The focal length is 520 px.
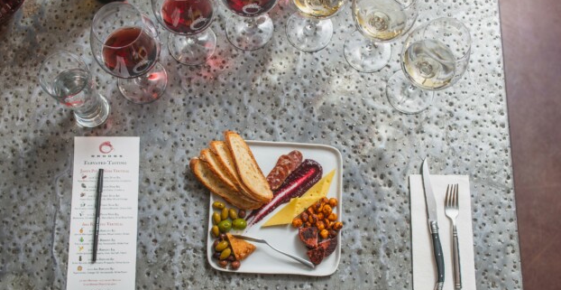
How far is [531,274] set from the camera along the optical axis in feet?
5.33

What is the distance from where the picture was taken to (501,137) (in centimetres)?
113

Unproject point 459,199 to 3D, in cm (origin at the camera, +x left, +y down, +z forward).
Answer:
(-37, 11, 109)

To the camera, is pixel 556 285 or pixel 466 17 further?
pixel 556 285

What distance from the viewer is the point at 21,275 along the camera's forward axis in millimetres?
1032

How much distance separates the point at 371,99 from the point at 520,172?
83cm

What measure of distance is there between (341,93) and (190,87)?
1.08 ft

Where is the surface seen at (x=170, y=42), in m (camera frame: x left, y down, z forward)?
(0.25, -0.23, 1.16)

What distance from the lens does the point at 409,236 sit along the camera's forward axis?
1073 mm

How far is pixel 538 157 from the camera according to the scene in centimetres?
171

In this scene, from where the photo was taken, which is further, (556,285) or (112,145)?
(556,285)

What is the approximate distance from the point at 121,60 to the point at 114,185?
26 centimetres

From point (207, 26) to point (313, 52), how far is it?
9.9 inches

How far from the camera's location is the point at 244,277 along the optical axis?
3.42 feet

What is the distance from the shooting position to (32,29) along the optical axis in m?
1.15

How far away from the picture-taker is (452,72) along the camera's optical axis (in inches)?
40.4

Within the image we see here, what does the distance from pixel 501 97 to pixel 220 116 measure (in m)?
0.62

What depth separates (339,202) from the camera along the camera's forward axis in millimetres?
1076

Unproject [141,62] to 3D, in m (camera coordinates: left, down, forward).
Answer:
(0.27, -0.16, 1.00)

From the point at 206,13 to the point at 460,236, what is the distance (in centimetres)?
68
